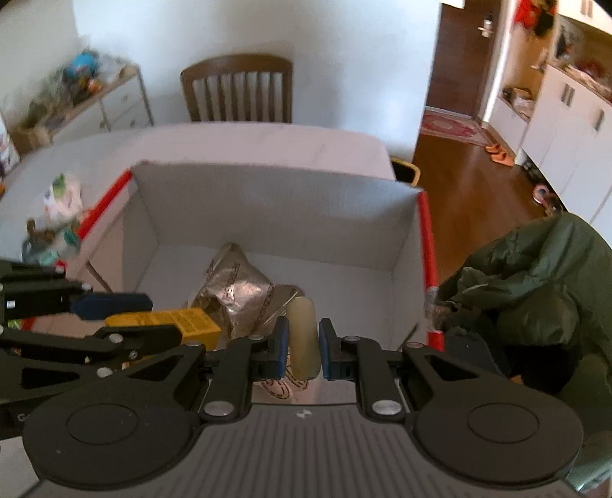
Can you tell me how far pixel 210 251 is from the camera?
311mm

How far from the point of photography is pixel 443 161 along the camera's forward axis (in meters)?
1.81

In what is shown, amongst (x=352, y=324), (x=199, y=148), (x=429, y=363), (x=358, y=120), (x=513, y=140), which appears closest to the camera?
(x=429, y=363)

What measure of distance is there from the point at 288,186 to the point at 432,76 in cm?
278.2

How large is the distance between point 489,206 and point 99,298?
1938 millimetres

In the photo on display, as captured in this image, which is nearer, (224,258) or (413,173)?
(224,258)

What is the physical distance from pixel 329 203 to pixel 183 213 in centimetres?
15.3

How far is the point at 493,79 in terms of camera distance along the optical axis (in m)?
1.86

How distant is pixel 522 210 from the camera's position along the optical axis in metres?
1.51

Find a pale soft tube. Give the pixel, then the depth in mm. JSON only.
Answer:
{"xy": [303, 343], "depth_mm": 130}

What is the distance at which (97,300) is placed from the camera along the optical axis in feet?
0.45

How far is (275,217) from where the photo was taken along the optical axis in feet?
0.87

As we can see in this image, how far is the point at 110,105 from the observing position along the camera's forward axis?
86.2cm

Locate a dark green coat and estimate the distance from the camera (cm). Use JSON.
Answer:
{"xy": [536, 284], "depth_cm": 40.2}

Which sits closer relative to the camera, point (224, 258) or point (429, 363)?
point (429, 363)

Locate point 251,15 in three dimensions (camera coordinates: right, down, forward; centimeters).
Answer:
(-20.5, -93.9, 81.2)

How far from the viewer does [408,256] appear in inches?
8.84

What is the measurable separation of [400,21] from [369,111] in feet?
1.44

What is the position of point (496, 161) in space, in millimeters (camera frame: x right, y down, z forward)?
(1580, -768, 1861)

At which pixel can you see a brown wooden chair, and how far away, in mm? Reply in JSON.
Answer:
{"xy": [237, 90], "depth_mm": 1001}
